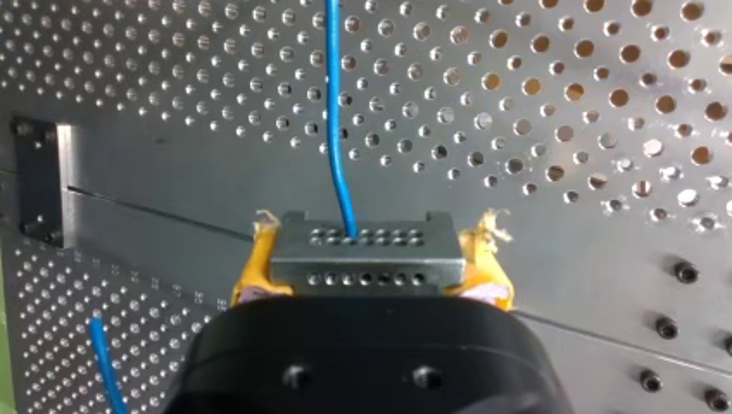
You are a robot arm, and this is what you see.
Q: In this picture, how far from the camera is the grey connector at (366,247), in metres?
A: about 0.119m
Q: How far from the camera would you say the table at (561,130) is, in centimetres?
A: about 25.7cm
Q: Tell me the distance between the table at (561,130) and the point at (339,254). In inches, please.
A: about 7.2in
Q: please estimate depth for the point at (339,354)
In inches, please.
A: about 3.0in
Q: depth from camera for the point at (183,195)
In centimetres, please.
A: about 35.9cm
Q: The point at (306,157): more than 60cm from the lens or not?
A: no
